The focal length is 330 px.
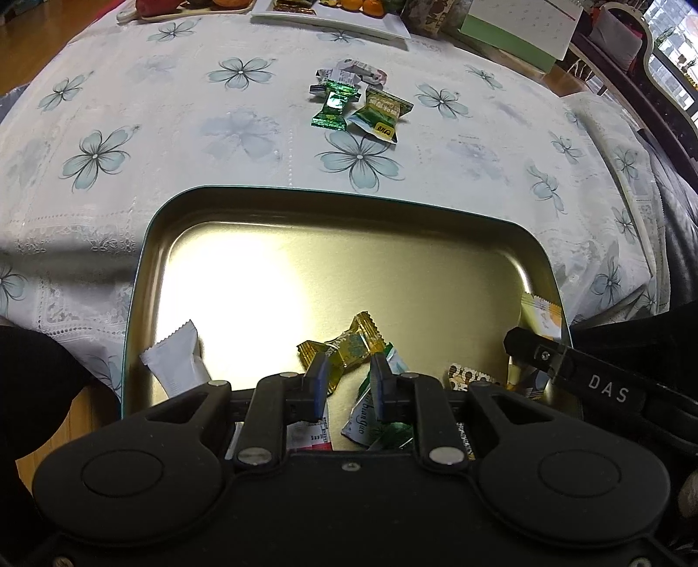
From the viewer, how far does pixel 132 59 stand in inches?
10.78

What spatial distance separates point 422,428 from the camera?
7.2 centimetres

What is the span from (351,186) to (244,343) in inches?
6.12

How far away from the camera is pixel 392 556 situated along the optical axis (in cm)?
3.6

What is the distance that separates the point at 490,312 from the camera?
25.0cm

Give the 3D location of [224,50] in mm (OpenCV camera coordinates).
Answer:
(-163, -297, 311)

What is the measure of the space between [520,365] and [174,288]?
0.233 meters

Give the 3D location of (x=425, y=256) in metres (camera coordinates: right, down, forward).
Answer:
(0.057, -0.022, 0.252)

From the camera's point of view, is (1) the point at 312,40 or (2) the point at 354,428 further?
(1) the point at 312,40

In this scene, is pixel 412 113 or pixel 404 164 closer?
pixel 404 164

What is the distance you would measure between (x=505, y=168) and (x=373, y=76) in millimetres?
195

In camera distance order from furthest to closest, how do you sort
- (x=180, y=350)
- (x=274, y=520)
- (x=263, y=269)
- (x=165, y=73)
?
(x=165, y=73), (x=263, y=269), (x=180, y=350), (x=274, y=520)

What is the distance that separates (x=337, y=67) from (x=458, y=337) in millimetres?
335

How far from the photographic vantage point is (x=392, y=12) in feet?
1.425

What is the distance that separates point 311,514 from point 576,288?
0.368 metres

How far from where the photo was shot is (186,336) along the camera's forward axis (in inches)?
6.72

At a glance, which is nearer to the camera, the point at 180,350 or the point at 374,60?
the point at 180,350

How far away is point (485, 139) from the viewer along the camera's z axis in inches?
14.12

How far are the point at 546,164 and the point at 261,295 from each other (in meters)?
0.420

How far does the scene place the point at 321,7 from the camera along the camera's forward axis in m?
0.420

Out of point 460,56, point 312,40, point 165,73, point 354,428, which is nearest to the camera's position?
point 354,428

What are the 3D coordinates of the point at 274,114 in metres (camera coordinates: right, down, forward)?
(-0.077, -0.167, 0.282)

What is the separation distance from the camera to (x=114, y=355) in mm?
221
